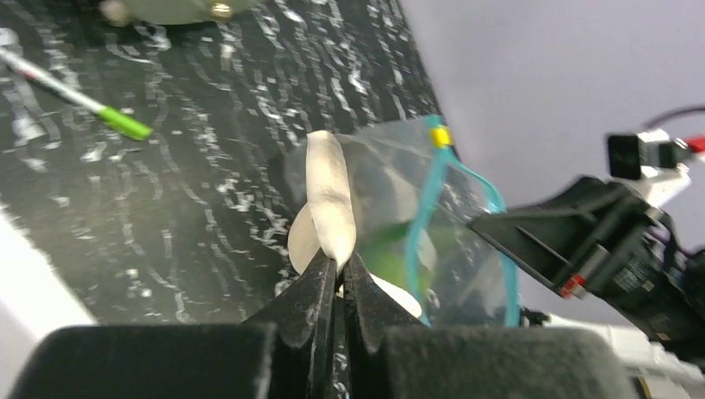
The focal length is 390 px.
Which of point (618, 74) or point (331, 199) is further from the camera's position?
point (618, 74)

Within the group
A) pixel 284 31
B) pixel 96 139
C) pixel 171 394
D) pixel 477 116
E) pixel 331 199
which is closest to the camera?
pixel 171 394

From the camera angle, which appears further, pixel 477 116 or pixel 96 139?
pixel 477 116

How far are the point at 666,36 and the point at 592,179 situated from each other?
0.447 meters

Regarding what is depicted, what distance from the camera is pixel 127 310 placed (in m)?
0.326

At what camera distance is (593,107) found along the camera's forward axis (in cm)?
68.5

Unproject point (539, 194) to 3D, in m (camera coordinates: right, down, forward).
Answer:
(0.382, -0.011, 0.791)

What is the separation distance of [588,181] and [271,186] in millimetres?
327

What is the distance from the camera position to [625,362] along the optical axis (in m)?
0.527

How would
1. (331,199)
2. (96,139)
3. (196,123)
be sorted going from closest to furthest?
(331,199), (96,139), (196,123)

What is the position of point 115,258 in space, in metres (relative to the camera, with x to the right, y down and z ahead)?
(-0.207, 0.051, 0.327)

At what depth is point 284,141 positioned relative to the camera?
0.491 metres

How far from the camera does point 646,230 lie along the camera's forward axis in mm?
304

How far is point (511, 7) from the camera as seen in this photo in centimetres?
70.6

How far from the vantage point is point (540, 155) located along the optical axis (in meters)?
0.765

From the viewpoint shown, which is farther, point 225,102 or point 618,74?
point 618,74

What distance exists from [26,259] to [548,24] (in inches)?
30.94

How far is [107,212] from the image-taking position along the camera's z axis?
1.082 ft

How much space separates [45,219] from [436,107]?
681 mm

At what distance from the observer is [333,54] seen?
0.594m

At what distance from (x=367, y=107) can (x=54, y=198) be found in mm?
444

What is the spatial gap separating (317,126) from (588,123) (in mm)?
501

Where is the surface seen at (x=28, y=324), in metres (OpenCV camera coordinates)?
(-0.149, 0.058, 0.171)
